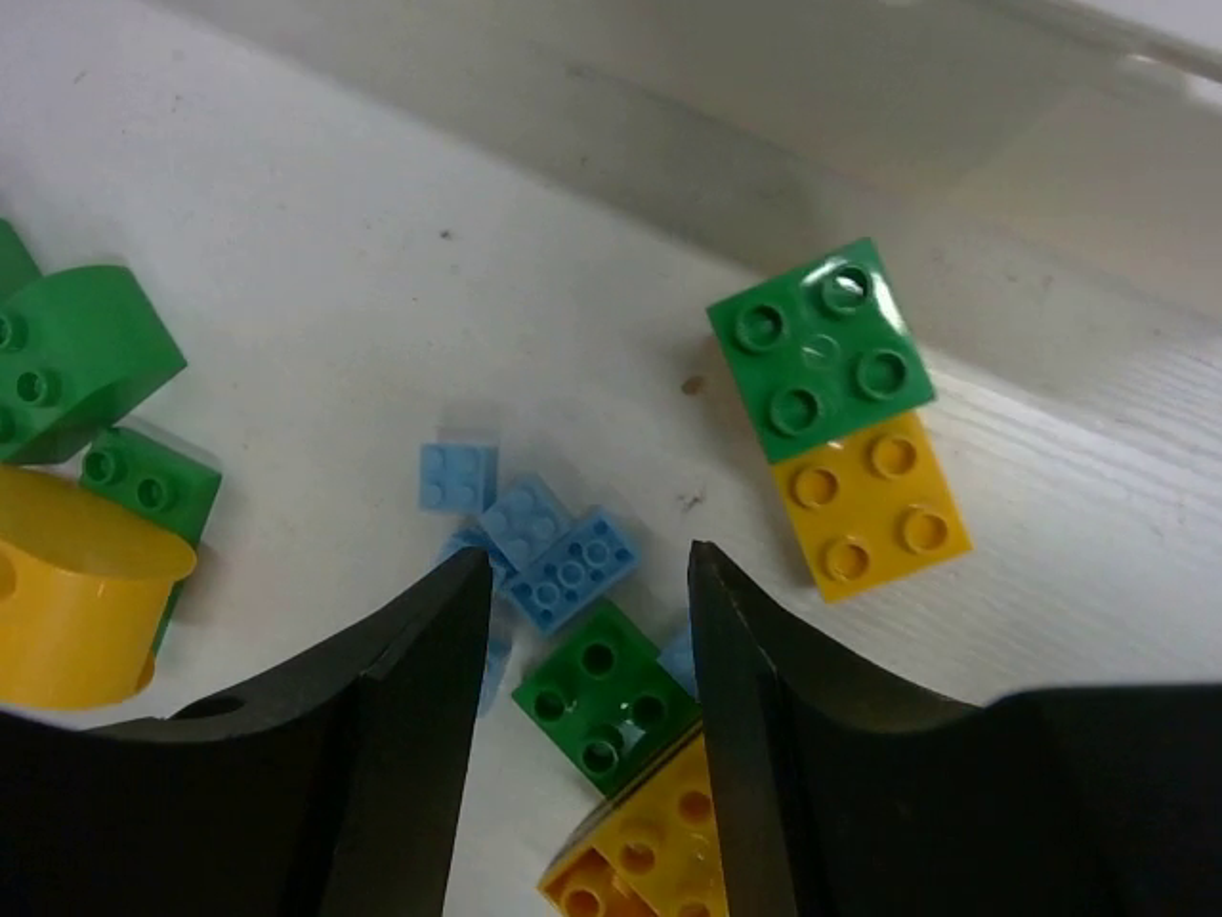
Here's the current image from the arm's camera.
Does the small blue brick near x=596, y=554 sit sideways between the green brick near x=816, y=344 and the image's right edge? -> no
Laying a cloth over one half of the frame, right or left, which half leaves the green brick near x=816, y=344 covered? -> right
